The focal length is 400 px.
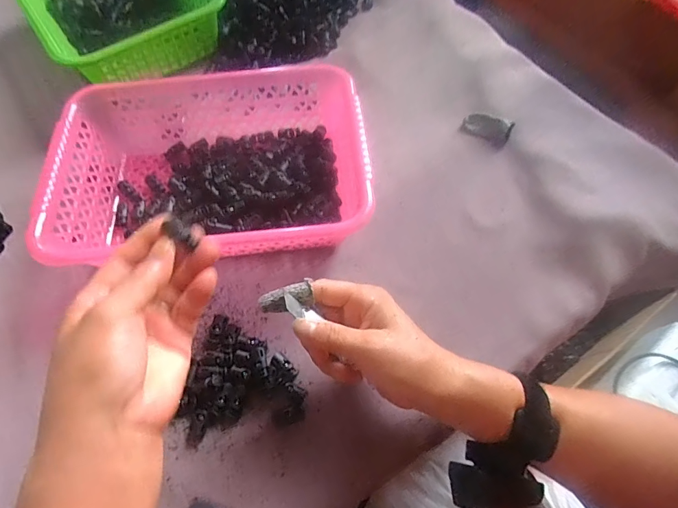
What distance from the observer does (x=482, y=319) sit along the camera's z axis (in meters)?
0.396

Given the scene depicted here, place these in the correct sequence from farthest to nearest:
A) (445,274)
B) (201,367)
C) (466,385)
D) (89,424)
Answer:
(445,274) → (201,367) → (466,385) → (89,424)

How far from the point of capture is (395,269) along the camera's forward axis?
41.9 centimetres

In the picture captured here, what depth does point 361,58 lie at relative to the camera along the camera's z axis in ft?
1.815

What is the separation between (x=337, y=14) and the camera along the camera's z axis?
0.614m

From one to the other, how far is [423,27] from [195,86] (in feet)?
1.069

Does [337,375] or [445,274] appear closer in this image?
[337,375]

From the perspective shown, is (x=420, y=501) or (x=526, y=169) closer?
(x=420, y=501)

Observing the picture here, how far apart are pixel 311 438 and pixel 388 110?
0.384 m

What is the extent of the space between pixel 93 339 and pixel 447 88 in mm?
484

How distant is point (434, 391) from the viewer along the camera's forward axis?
28.1cm

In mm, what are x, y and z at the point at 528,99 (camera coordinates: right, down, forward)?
(239, -195, 508)

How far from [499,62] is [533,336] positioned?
0.361m

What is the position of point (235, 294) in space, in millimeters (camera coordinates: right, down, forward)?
(-105, 41, 406)

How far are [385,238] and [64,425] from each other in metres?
0.319

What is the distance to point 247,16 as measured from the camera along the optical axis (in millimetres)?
562

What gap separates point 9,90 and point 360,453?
655mm

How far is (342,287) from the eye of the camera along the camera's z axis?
0.314m

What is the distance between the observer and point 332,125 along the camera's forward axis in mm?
490

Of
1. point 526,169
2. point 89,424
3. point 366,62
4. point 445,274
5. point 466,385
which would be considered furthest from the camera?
point 366,62

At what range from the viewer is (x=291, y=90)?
18.30 inches

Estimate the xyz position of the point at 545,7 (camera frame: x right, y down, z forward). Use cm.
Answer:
(72.2, -86.1, 140.4)

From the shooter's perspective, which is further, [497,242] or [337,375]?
[497,242]
